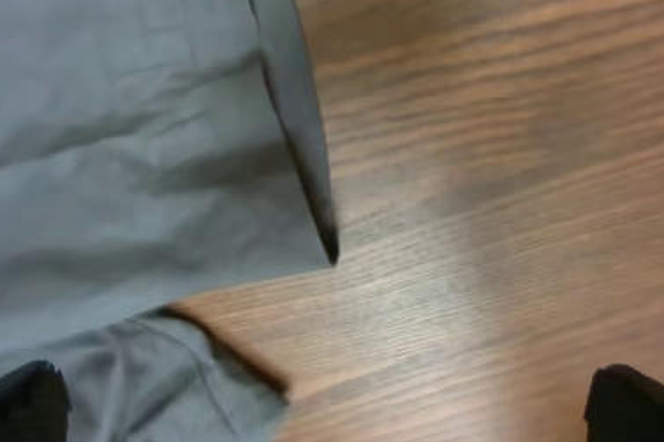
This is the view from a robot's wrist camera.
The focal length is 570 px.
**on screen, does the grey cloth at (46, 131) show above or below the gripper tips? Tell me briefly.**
In the photo, the grey cloth at (46, 131) is above the gripper tips.

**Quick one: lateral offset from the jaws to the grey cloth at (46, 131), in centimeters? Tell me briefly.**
Roughly 13.0 centimetres left for the grey cloth at (46, 131).

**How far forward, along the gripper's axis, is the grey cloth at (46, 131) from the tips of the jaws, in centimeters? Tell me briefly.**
Approximately 17.6 centimetres.

